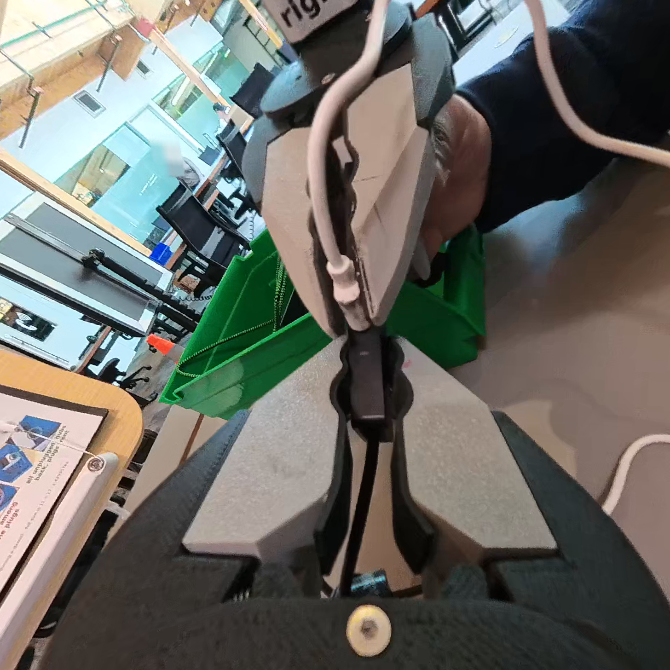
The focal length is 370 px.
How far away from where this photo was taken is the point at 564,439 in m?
0.168

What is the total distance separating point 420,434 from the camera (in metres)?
0.083

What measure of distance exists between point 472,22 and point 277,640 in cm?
347.2

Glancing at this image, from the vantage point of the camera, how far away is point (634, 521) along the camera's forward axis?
13.0 centimetres

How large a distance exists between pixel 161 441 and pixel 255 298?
1.112 ft

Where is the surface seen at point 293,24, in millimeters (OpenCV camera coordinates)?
(-16, -137, 186)

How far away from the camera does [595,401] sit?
168mm

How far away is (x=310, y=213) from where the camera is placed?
0.124 metres

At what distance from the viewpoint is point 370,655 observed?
0.143 feet

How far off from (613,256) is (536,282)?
0.147 feet

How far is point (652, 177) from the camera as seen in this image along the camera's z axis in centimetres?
22.2

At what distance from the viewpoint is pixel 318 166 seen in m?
0.104

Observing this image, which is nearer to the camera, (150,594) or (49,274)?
(150,594)

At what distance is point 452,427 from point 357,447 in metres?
0.203

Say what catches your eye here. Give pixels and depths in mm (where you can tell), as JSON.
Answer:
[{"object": "white cable", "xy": [548, 74]}, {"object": "wooden board", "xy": [121, 415], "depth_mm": 372}, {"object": "green bin", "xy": [266, 351], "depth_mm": 262}, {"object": "plug", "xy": [343, 287], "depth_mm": 105}, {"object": "slim black USB hub", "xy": [365, 385], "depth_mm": 113}]

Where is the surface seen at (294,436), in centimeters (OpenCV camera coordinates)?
(-0.9, 2.4, 8.5)

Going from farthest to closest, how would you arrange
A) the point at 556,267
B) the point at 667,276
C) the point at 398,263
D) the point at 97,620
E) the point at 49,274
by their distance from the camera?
1. the point at 49,274
2. the point at 556,267
3. the point at 667,276
4. the point at 398,263
5. the point at 97,620
